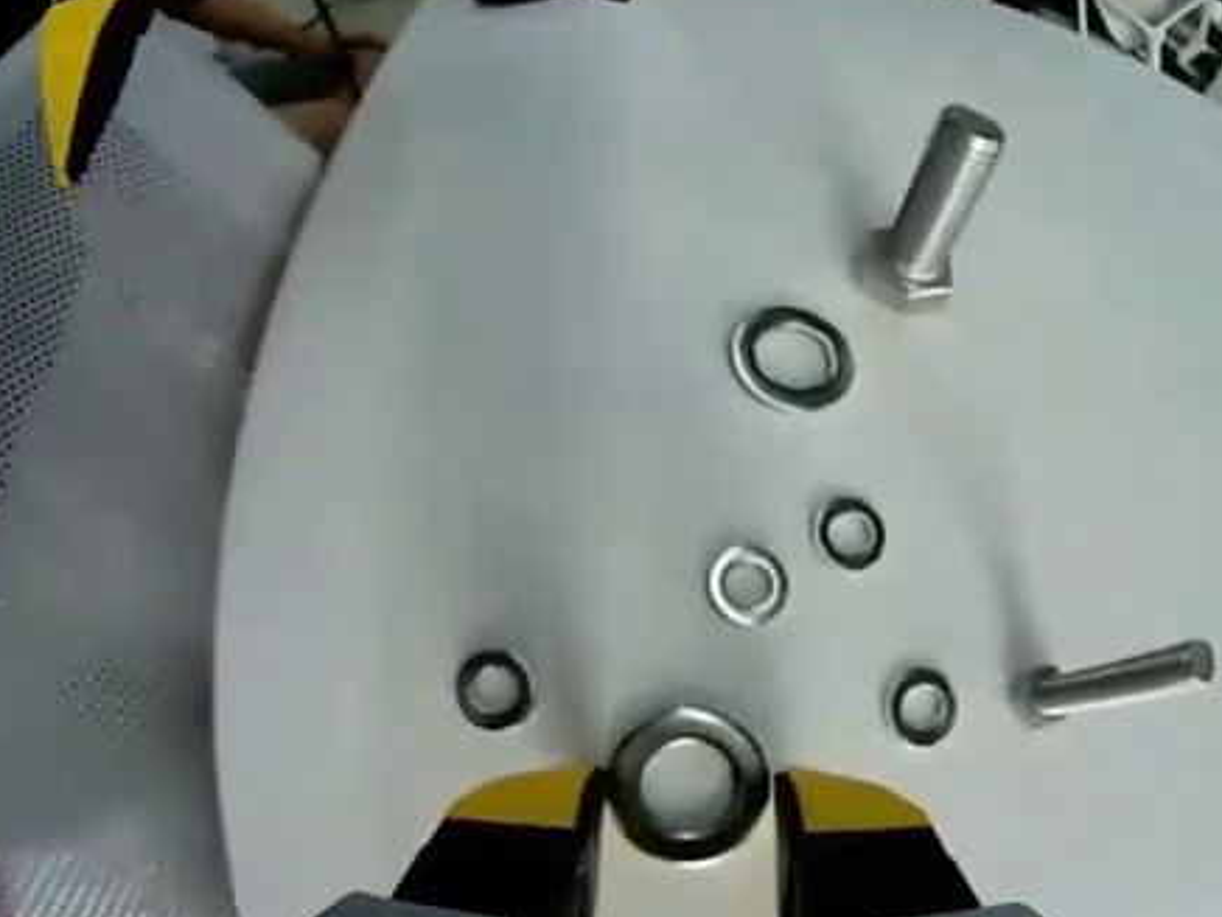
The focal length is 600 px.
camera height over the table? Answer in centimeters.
13 centimeters

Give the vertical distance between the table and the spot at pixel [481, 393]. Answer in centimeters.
0 centimeters

